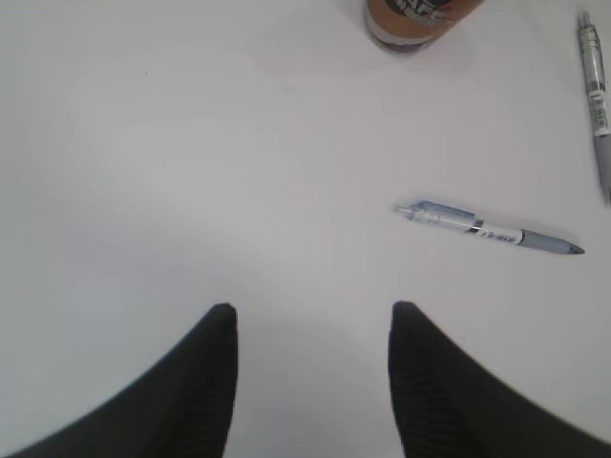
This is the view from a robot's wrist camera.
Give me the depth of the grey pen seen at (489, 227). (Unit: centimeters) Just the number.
31.7
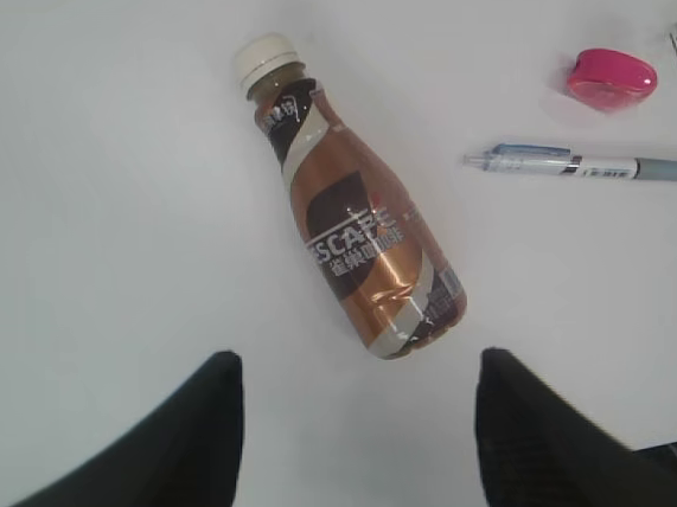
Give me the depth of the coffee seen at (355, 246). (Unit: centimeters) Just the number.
26.6
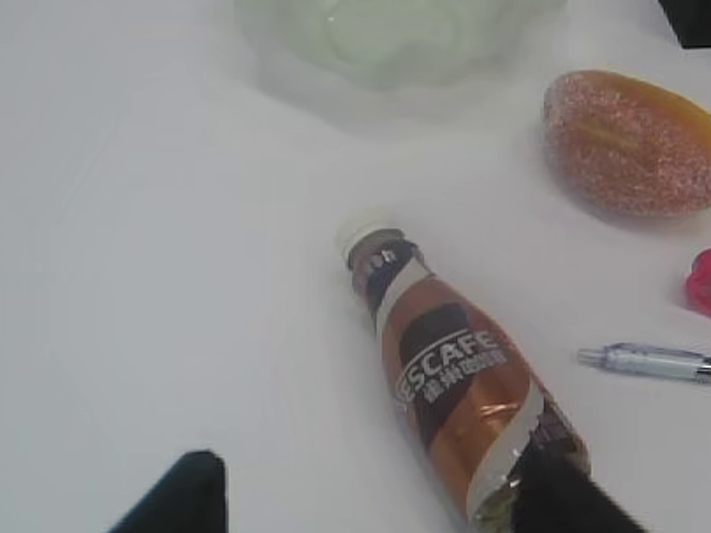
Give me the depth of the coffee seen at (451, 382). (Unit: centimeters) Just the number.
34.9
